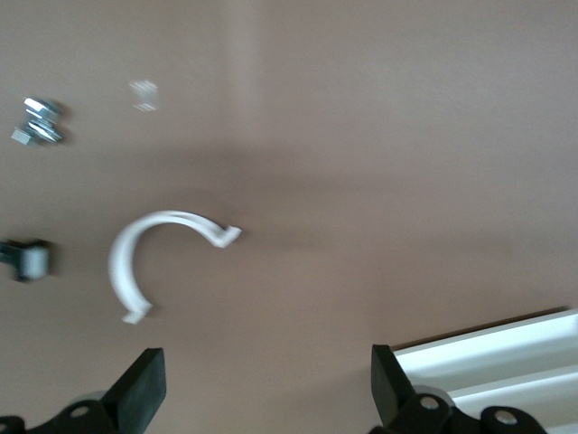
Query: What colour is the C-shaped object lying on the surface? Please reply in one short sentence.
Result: The C-shaped object is white.
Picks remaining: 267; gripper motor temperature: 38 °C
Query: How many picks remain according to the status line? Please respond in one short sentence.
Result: There are 267 picks remaining.
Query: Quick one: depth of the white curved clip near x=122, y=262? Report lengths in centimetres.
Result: ~46.1 centimeters
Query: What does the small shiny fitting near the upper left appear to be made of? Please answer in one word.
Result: Metal
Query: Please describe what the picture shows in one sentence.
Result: The picture shows a plain surface viewed from above, with a curved item, a small shiny fitting, a small dark-ended item and a small clear item lying on it, a ridged object at the lower right, and two gripper fingers at the lower edge.
